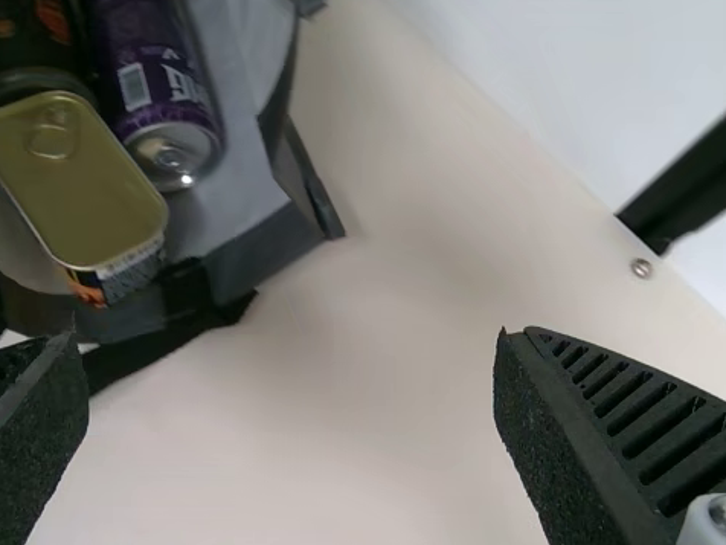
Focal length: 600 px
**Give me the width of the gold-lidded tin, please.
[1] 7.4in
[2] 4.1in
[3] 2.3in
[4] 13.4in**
3

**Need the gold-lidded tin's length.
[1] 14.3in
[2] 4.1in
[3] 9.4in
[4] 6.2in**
2

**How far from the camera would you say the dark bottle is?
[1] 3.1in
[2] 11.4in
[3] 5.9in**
2

